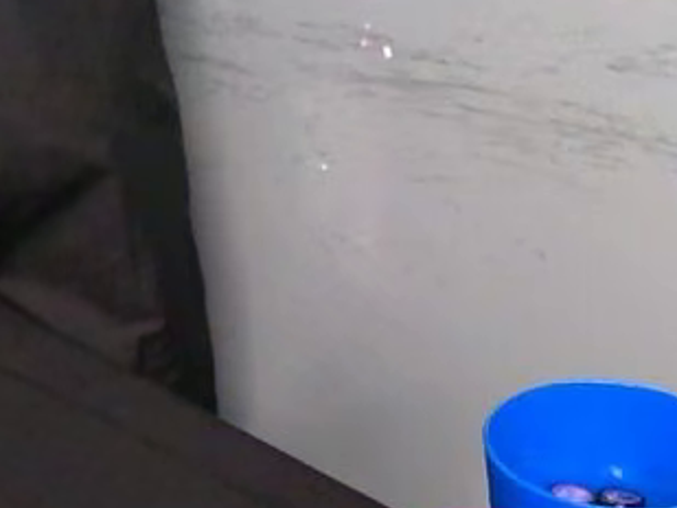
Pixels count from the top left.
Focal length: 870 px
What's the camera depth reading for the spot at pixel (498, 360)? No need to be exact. 739 millimeters.
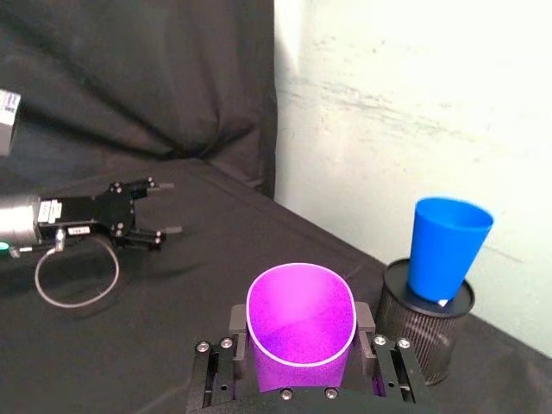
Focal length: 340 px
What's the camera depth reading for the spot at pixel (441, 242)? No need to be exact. 279 millimeters.
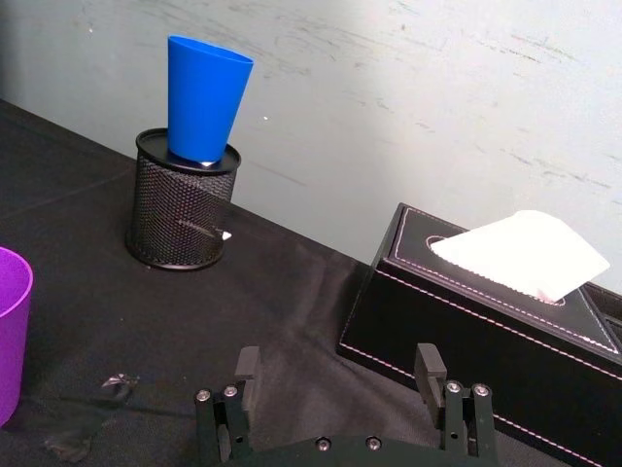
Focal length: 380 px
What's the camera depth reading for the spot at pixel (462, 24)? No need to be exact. 538 millimeters.
